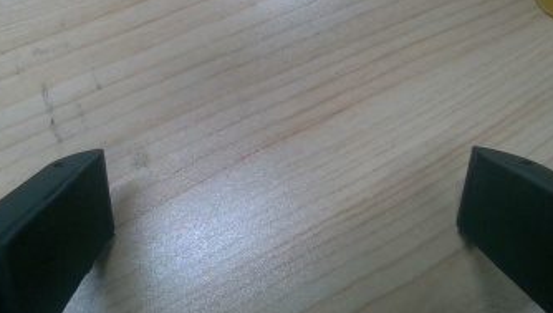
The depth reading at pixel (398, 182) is 10.9 centimetres.
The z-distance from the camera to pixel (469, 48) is 13.1 centimetres.
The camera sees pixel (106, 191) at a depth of 8.2 centimetres.
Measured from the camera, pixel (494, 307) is 9.8 centimetres away.
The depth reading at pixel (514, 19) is 13.8 centimetres.
